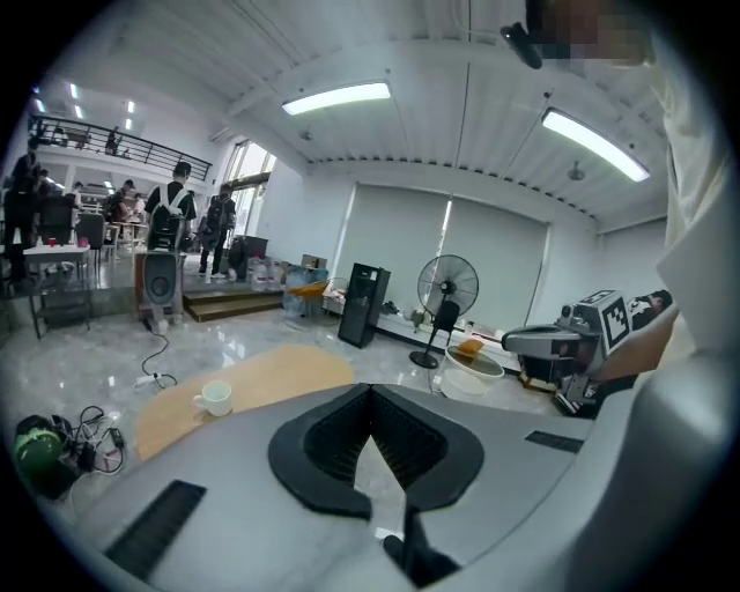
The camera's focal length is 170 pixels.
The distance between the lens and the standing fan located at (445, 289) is 2.14 metres.
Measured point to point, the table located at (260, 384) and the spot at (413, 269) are 2.74 metres apart.
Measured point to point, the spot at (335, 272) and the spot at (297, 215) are 1.61 metres apart.
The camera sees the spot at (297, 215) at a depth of 3.55 metres.
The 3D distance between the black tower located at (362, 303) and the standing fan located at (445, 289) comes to 1.10 metres.
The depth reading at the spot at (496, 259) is 2.49 metres.
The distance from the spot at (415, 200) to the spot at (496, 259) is 1.73 metres.
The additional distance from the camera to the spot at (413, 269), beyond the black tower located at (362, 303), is 0.70 metres.
